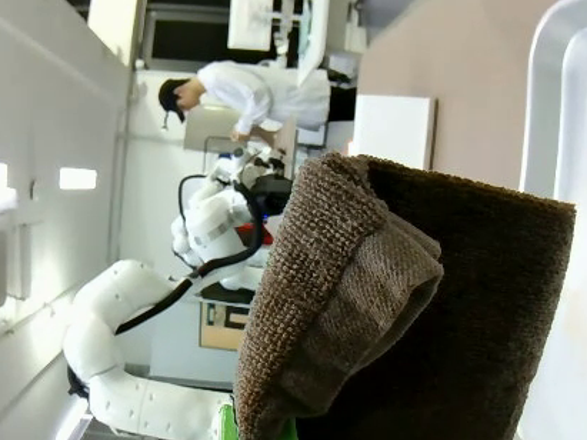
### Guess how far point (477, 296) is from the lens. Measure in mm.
126 millimetres

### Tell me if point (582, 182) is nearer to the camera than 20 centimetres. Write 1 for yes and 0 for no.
0

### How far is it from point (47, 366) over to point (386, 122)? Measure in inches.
157.0 inches

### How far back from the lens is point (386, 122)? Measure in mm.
709 millimetres

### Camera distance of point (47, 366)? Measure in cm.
381.7 centimetres

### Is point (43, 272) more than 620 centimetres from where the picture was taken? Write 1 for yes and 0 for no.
0

